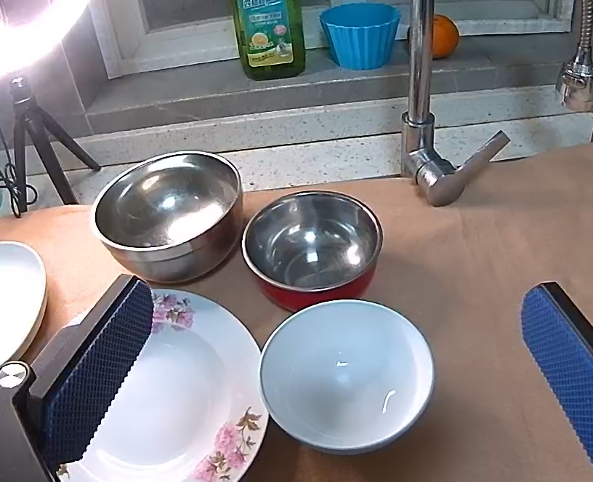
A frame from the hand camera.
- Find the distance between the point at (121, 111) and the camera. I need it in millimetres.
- About 580 mm
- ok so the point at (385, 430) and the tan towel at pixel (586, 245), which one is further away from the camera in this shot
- The tan towel at pixel (586, 245)
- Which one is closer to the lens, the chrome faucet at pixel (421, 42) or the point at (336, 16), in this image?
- The chrome faucet at pixel (421, 42)
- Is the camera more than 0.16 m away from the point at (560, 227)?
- Yes
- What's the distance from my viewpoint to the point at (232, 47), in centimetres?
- About 63 cm
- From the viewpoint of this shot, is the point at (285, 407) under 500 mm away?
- Yes
